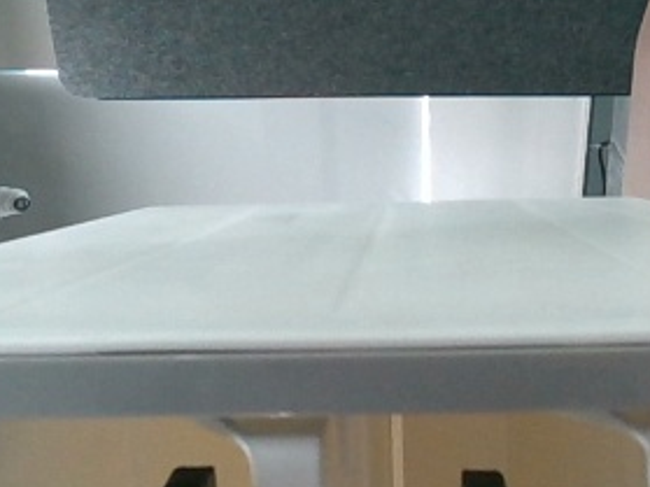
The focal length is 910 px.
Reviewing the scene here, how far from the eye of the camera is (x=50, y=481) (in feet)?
0.648

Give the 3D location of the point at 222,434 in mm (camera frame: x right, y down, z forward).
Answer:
(-17, 32, 155)

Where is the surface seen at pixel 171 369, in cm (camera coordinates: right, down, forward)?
(-2.5, 2.0, 14.9)

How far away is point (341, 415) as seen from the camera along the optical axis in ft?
0.481

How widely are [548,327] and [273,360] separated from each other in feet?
0.149

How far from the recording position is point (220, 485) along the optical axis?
201 mm

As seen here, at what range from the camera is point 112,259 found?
0.264m

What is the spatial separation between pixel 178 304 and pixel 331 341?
49mm

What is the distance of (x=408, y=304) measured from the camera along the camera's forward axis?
0.177 m

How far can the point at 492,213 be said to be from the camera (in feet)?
1.309

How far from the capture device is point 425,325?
155 mm

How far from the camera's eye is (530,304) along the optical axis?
0.563 feet

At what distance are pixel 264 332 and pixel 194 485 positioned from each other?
2.9 centimetres

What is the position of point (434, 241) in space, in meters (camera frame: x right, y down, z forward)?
(0.035, -0.001, 0.287)

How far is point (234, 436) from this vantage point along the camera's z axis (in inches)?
6.07

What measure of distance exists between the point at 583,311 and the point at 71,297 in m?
0.110

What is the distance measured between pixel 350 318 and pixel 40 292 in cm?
8.2
